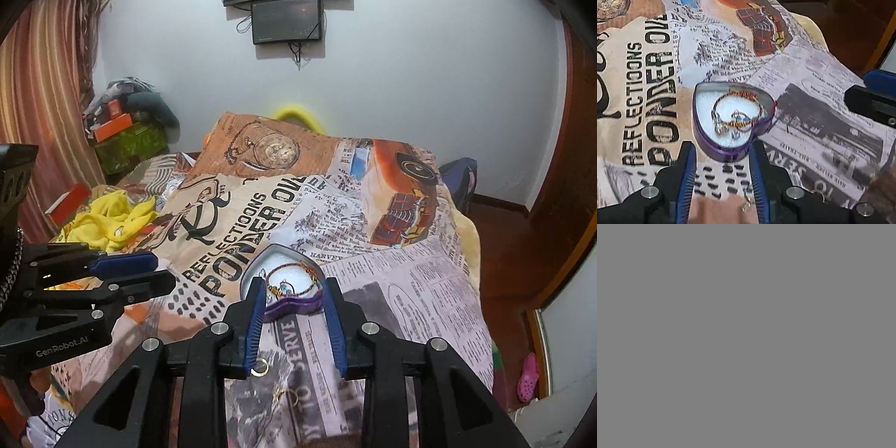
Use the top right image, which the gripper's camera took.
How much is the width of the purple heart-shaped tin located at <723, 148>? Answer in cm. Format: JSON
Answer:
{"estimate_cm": 9.3}
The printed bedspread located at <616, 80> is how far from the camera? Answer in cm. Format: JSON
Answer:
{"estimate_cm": 29.5}
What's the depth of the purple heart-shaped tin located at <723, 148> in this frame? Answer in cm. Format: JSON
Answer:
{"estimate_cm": 23.0}
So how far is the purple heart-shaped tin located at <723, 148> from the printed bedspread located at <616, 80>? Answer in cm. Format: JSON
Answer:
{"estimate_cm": 17.4}
